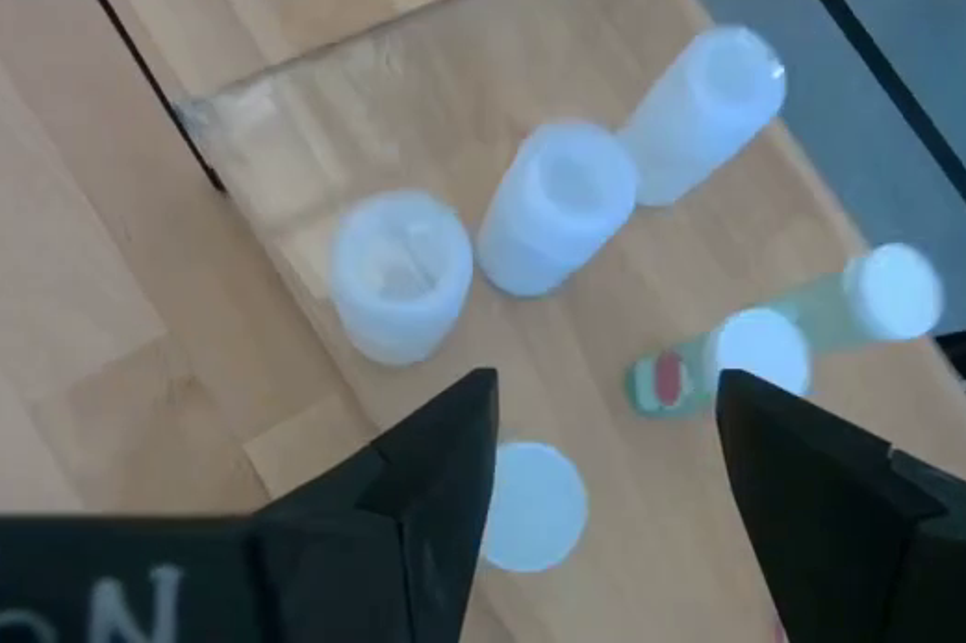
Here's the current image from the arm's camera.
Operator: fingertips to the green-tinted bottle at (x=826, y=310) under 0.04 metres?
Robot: nope
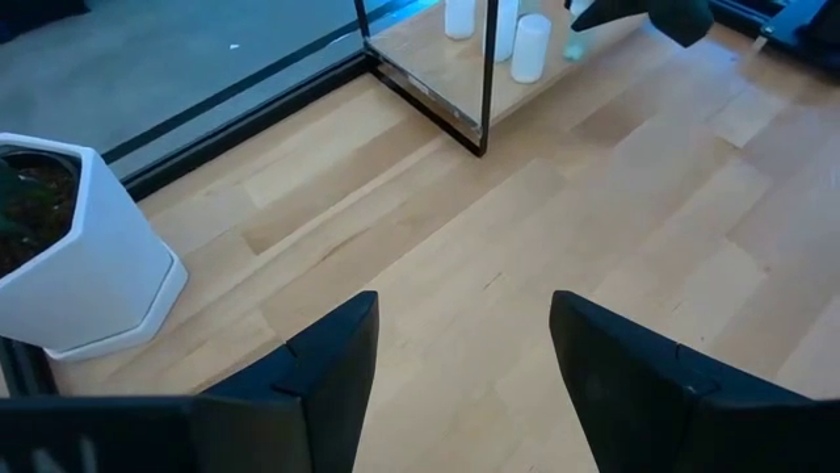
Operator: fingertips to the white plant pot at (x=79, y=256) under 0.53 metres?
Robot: yep
